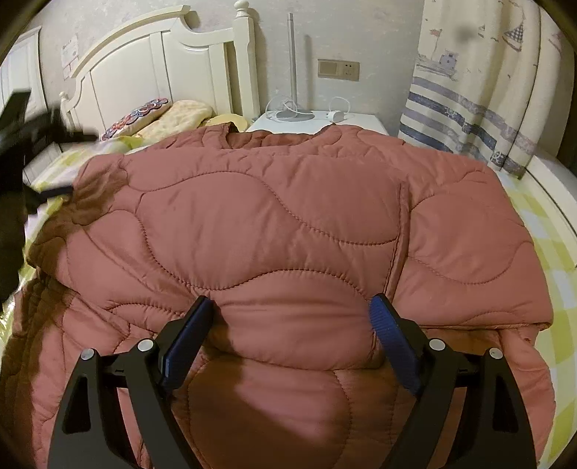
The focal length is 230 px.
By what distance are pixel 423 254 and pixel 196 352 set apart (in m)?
0.123

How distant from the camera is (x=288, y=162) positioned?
0.139 metres

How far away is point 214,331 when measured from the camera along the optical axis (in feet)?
0.323

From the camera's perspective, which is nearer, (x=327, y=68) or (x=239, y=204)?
(x=239, y=204)

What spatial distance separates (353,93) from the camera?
31.75 inches

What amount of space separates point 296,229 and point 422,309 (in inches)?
3.01

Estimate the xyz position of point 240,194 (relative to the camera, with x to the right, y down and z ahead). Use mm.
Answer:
(-27, -22, 125)

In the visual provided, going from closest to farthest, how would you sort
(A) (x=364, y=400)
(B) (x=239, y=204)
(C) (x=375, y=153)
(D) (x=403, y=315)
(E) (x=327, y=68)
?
(A) (x=364, y=400) < (D) (x=403, y=315) < (B) (x=239, y=204) < (C) (x=375, y=153) < (E) (x=327, y=68)

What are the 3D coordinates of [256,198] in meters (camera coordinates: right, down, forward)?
(-0.017, -0.019, 0.122)

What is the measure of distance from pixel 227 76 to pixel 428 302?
1052 millimetres

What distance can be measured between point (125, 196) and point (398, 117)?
1044mm

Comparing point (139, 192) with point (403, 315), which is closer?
point (403, 315)

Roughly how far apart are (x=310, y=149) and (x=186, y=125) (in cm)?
75.7

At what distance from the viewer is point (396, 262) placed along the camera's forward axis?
108 millimetres

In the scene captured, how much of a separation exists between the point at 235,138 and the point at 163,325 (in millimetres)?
250

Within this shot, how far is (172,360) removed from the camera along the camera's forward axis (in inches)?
2.42

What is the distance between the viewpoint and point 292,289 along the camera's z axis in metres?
0.099

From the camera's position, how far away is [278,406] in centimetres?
7.7

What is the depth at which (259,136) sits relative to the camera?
11.21 inches

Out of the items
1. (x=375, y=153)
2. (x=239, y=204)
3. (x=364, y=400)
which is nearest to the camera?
(x=364, y=400)

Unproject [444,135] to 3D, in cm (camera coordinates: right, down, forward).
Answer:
(47.8, -31.2, 53.4)

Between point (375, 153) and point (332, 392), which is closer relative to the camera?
point (332, 392)

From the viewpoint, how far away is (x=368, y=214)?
117 millimetres
